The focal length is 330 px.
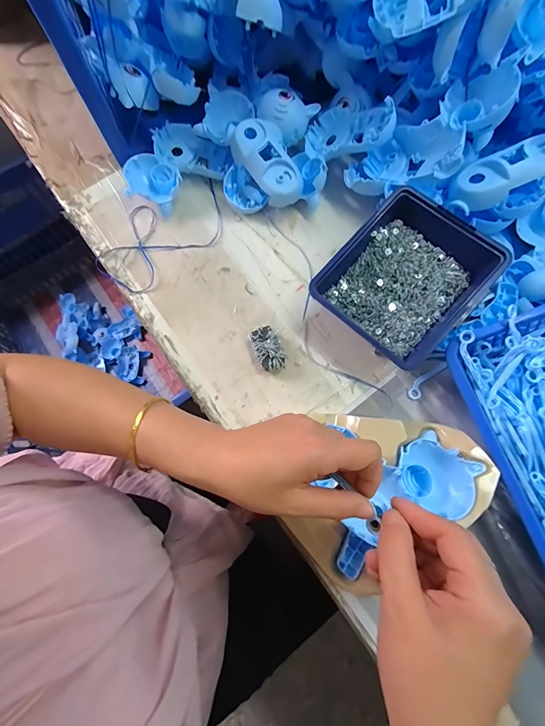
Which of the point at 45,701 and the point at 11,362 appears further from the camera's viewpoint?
the point at 11,362

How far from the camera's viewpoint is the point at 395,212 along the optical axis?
1.254ft

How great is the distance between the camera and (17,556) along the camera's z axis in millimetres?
168

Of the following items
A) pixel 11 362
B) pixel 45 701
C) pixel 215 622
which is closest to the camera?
pixel 45 701

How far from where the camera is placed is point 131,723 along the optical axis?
169 millimetres

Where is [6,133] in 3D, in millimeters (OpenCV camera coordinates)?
(-640, -553, 787)

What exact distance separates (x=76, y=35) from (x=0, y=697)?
2.011ft

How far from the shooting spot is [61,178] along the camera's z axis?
0.490 meters

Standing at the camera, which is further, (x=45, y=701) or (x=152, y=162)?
(x=152, y=162)

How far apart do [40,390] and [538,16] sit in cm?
58.3

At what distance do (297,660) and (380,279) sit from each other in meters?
0.996

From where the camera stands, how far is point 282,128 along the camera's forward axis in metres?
0.433

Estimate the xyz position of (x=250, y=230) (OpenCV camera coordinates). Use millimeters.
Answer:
(-30, -181, 445)

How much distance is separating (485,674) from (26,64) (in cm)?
94.4

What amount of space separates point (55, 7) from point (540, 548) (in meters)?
0.701

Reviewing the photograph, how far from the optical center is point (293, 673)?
846 mm

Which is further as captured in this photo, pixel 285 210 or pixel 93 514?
pixel 285 210

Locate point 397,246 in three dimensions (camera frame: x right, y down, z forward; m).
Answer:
(0.145, -0.135, 0.380)

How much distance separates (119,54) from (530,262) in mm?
563

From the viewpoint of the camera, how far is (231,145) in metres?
0.430

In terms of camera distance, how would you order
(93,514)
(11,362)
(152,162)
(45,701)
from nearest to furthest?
(45,701) < (93,514) < (11,362) < (152,162)

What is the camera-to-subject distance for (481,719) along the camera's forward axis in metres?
0.165

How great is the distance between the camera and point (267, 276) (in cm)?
42.5
